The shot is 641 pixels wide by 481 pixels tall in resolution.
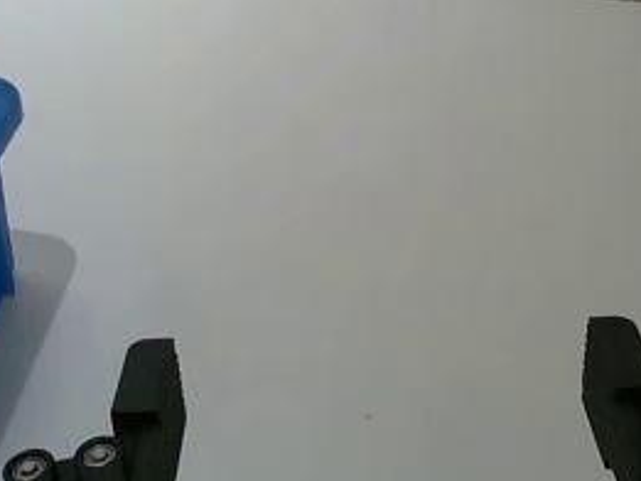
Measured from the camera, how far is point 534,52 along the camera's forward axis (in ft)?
1.50

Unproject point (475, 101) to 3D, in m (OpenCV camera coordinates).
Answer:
(0.069, -0.062, 0.427)

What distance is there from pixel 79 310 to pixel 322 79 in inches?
6.47

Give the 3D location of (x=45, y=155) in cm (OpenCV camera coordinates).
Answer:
(-10.9, -3.4, 38.6)

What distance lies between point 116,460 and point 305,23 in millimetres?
342

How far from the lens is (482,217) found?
371 mm

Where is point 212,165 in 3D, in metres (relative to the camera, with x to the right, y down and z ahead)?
(-0.043, -0.030, 0.385)

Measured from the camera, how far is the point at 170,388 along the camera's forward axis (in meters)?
0.17

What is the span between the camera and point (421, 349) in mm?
322

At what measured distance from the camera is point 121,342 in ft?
1.04

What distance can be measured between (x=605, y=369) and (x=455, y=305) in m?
0.17

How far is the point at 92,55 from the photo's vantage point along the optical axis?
438mm

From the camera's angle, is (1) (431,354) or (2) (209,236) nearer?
(1) (431,354)

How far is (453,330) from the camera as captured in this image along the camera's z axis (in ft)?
1.08

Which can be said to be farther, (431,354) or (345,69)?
(345,69)

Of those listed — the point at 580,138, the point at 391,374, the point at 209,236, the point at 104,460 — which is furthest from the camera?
the point at 580,138

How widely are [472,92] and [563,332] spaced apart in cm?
14.1

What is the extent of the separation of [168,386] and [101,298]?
0.557 feet

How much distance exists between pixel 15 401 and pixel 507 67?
266 millimetres

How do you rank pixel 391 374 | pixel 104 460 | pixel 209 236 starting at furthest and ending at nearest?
pixel 209 236, pixel 391 374, pixel 104 460

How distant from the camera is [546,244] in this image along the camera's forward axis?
14.25 inches

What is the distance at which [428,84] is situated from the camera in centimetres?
43.4
